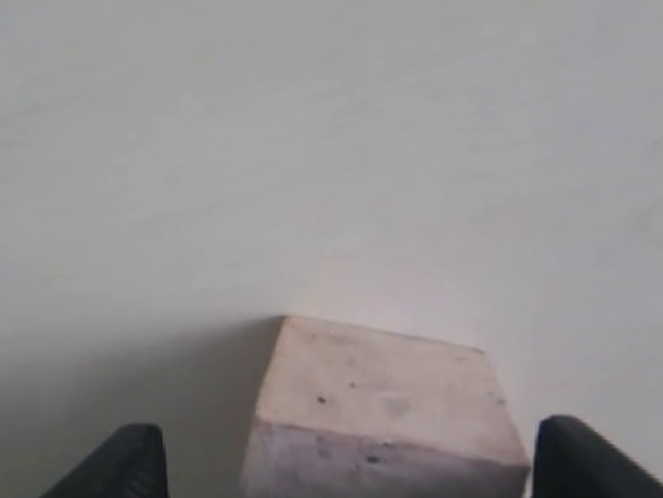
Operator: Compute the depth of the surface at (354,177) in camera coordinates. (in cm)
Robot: 13.9 cm.
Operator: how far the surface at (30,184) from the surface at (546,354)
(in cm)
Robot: 10.0 cm.
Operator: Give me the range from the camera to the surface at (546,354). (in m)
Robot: 0.145 m.
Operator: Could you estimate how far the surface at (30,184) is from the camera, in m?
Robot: 0.142 m.
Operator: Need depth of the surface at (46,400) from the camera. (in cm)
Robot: 15.3 cm.
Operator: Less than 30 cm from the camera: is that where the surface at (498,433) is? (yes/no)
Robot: Yes.
